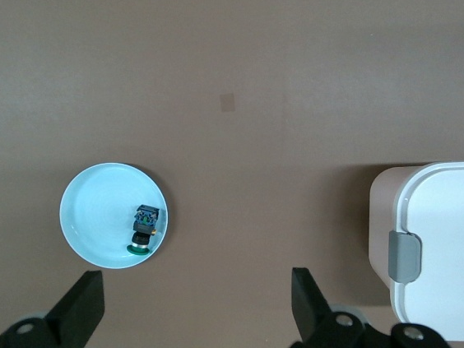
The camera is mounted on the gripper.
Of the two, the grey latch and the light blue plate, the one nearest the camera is the grey latch.
